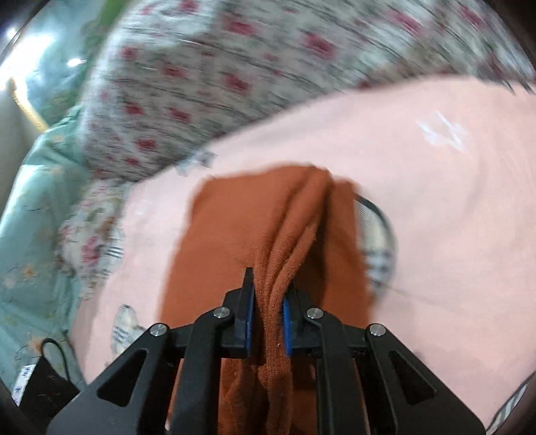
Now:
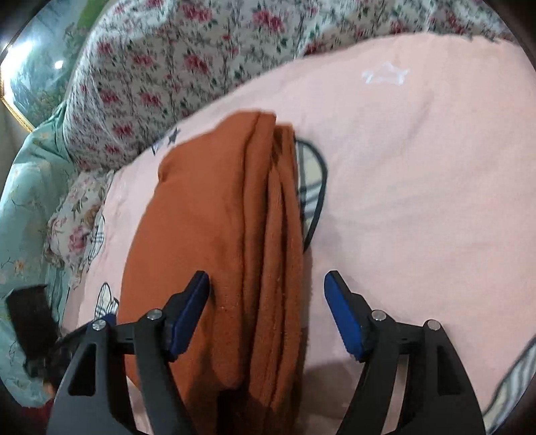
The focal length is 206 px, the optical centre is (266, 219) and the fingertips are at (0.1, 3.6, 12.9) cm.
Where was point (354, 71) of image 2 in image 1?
[407, 119]
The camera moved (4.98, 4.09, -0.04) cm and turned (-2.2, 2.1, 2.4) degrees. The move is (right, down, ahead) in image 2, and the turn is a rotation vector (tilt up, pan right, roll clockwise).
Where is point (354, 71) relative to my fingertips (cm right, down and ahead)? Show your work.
Same point in image 1: (407, 119)
Lens distortion: too large to triangulate
Depth by eye ≈ 17.0 cm
Right of the camera ≈ 9.8 cm
Down from the camera ≈ -16.5 cm
Offset = (right, down, depth) - fingertips = (9.8, -16.5, 17.0) - (0.1, 3.6, 12.9) = (9.7, -20.1, 4.1) cm
Would closing now pinch that exact spot? no
